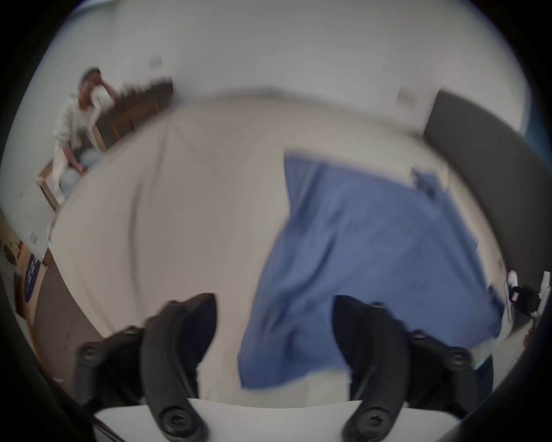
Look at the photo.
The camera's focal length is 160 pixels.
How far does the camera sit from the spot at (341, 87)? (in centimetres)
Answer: The distance between the lens and the spot at (341, 87) is 88.4 centimetres.
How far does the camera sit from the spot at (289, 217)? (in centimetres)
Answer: The distance between the lens and the spot at (289, 217) is 31.1 centimetres.
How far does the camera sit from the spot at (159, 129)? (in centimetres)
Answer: The distance between the lens and the spot at (159, 129) is 64.4 centimetres.
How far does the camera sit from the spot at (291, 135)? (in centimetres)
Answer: The distance between the lens and the spot at (291, 135) is 55.6 centimetres.
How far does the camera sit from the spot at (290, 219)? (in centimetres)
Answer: The distance between the lens and the spot at (290, 219) is 30.5 centimetres.
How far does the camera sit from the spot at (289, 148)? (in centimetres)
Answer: The distance between the lens and the spot at (289, 148) is 48.6 centimetres.
